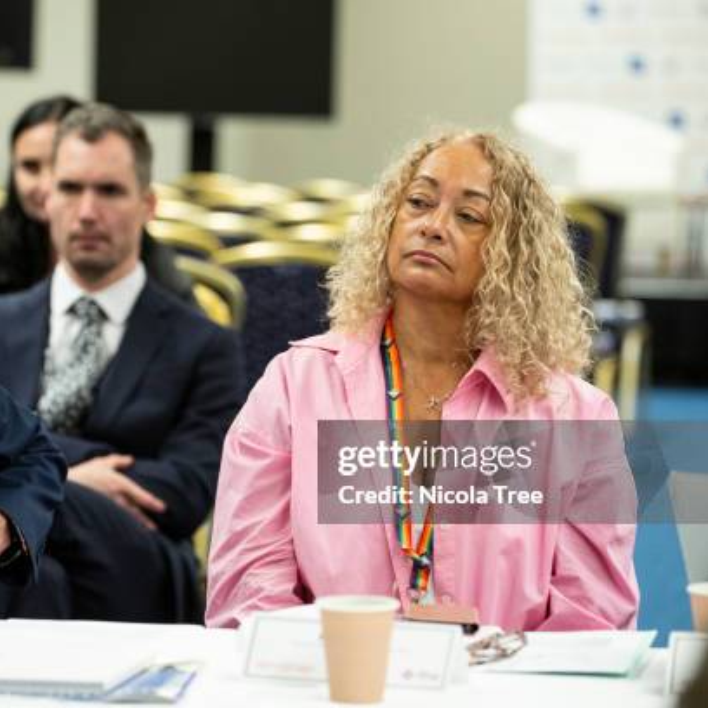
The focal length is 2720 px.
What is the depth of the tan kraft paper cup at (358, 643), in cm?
288.1
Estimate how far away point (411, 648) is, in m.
2.994
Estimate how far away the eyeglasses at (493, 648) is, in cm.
315.5
